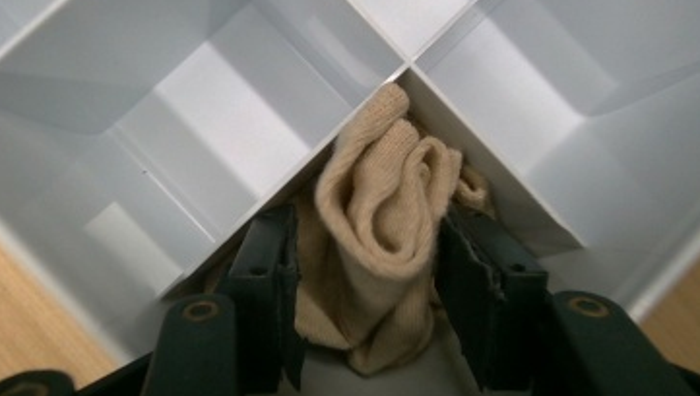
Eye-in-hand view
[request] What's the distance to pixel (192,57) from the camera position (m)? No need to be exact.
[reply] 0.15 m.
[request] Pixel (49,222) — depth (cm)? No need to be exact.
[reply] I'd say 8 cm.
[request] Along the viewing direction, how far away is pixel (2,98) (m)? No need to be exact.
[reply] It's 0.10 m away.
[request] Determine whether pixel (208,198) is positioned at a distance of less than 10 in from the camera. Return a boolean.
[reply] True
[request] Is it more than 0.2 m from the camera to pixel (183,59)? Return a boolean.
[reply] False
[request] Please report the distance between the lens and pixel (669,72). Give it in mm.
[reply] Somewhere near 139 mm.
